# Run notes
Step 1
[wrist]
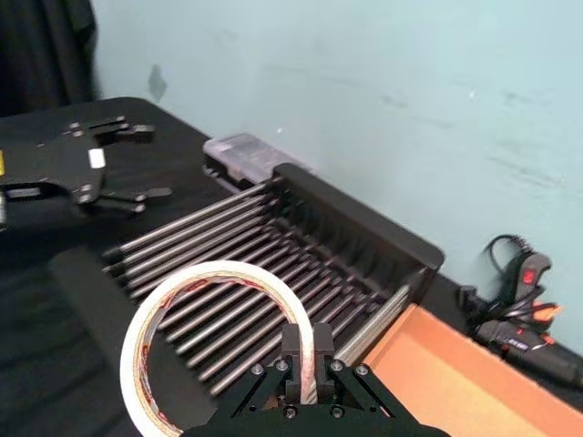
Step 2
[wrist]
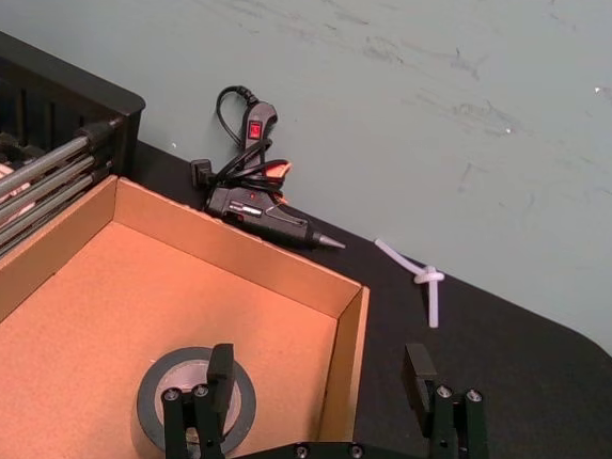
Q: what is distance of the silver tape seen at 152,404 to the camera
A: about 20.0 centimetres
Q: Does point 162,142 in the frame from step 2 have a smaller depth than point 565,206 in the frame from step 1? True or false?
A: false
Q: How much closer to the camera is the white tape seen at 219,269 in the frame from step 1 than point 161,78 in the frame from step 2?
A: 18.3 centimetres
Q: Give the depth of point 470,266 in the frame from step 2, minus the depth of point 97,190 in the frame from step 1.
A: 11.2 centimetres
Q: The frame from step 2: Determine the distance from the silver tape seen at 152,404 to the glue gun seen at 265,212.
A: about 18.7 centimetres
